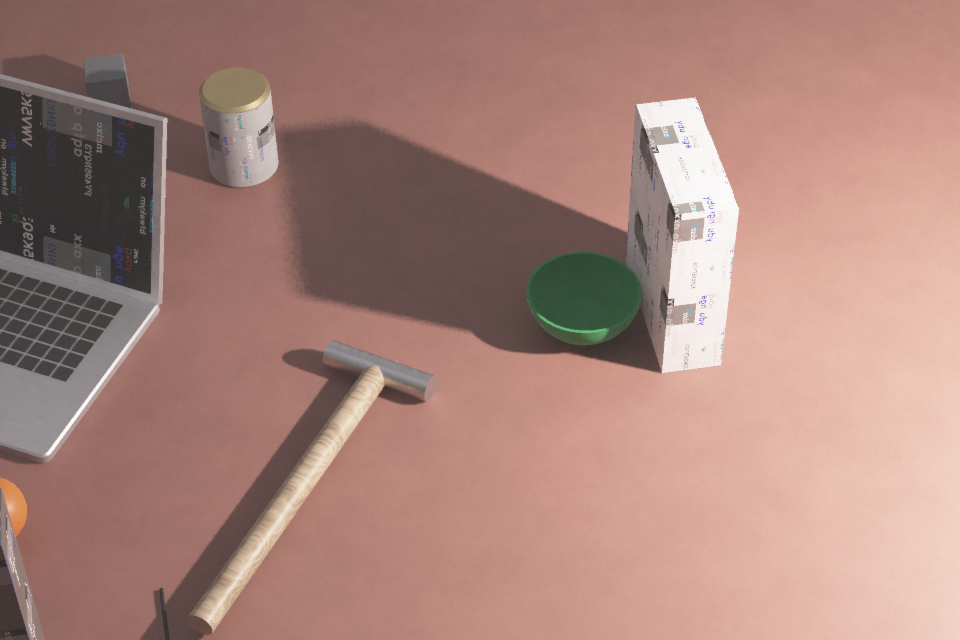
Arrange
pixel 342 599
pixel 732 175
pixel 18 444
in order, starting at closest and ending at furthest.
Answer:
pixel 342 599 → pixel 18 444 → pixel 732 175

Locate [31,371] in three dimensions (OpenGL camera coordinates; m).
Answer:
(-0.432, -0.050, -1.876)

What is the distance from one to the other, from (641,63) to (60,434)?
808 mm

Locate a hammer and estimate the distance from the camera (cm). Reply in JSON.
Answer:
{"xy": [309, 470], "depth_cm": 176.9}

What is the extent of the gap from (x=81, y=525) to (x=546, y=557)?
420mm

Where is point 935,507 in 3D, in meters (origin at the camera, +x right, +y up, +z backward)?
(0.412, -0.170, -1.763)

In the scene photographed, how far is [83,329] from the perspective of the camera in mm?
1913

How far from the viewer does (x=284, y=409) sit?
1.85m

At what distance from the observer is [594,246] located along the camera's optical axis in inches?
79.08

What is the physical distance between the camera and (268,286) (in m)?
1.97

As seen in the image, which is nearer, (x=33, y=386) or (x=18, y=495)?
(x=18, y=495)

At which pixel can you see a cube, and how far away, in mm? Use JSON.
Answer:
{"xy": [107, 79], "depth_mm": 2138}

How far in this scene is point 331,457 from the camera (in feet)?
5.88

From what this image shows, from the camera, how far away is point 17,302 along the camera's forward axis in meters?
1.94

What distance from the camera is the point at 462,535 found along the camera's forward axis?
1.75m

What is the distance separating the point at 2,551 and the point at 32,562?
1.136 ft

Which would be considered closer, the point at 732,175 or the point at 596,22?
the point at 732,175

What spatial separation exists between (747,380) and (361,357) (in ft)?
1.22

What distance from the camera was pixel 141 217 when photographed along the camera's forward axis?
1.90m
